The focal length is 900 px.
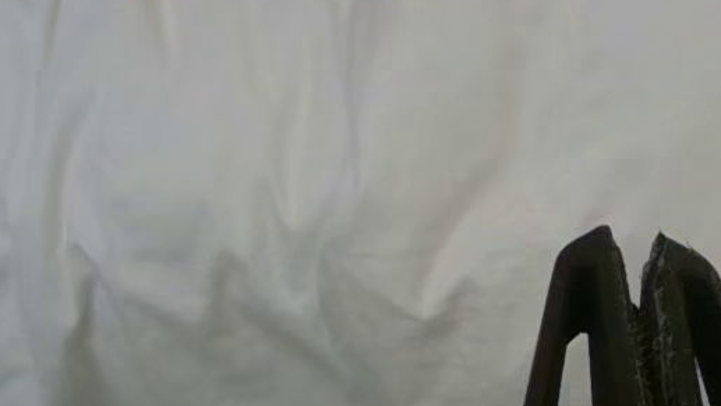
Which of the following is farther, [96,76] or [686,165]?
[96,76]

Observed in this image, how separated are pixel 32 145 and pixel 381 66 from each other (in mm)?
207

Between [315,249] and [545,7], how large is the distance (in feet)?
0.551

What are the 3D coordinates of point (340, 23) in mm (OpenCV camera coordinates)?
(-7, -94, 508)

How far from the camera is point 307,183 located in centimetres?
48.3

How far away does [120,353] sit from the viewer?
53.3 centimetres

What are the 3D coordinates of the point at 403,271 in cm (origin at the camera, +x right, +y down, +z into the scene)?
(2.1, 3.3, 42.8)

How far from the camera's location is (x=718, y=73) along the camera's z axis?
1.296 feet

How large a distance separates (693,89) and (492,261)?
4.79 inches

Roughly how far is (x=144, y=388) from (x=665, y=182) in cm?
31.8

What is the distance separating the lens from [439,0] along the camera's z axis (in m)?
0.453

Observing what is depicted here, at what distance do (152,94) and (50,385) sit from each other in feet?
0.568

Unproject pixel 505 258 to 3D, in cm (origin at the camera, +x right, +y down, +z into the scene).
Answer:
(6.7, 2.6, 41.7)

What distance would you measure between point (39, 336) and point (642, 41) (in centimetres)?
36.0

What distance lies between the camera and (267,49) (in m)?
0.518

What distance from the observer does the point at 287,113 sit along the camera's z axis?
1.632 feet

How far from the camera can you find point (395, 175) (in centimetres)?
43.1

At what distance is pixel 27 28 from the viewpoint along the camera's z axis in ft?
1.886

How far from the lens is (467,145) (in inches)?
16.85

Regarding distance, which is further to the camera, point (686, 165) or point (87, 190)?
point (87, 190)
